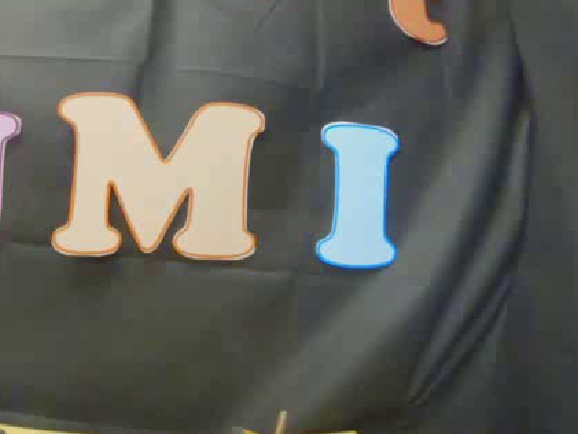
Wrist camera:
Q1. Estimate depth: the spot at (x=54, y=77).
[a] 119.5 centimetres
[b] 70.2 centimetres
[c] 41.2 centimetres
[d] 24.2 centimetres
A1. b

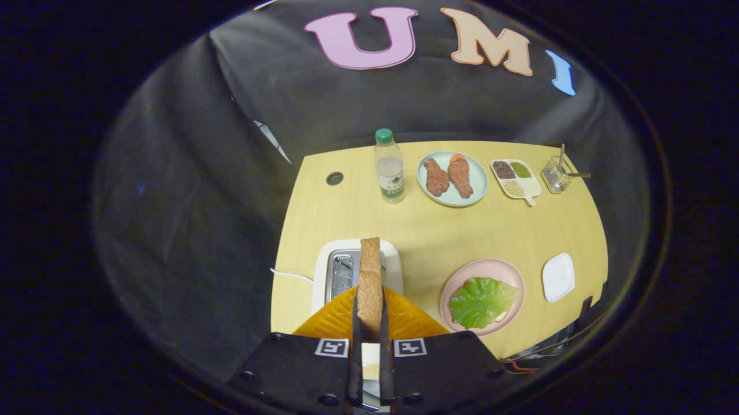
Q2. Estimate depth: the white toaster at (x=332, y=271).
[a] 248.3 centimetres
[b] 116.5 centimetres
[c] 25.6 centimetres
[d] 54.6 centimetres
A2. c

